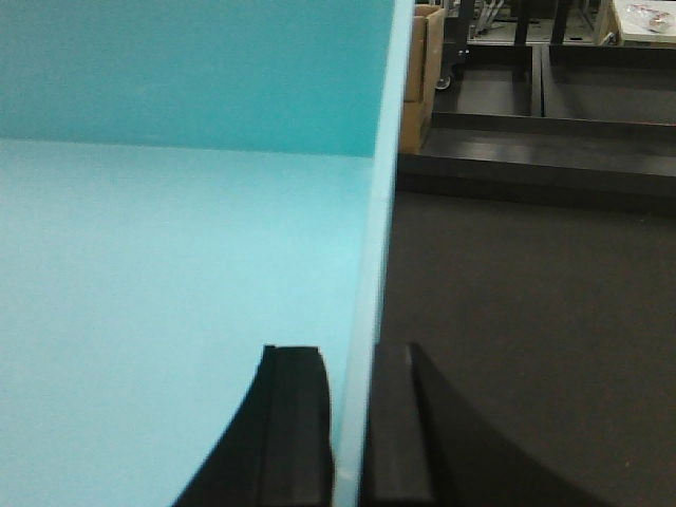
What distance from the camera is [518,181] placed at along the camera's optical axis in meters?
0.858

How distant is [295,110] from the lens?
236 millimetres

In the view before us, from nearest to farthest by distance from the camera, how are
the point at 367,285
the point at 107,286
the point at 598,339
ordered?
the point at 367,285
the point at 107,286
the point at 598,339

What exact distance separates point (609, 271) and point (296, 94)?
2.214ft

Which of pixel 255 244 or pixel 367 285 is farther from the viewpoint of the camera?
pixel 255 244

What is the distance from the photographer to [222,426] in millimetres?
190

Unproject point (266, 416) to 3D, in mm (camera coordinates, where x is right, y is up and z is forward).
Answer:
(-12, -31, 89)

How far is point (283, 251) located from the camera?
224mm

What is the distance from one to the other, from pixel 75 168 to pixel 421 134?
31.08 inches

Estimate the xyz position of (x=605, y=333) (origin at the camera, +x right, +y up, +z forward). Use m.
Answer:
(0.339, -0.121, 0.662)

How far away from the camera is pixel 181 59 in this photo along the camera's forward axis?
0.228 metres

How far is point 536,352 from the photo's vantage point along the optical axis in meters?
0.642

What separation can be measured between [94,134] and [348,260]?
0.452 feet

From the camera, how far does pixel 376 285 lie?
125 mm

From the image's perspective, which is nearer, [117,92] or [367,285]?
[367,285]

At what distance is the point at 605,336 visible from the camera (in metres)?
0.656

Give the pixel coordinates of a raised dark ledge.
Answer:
[539,158]
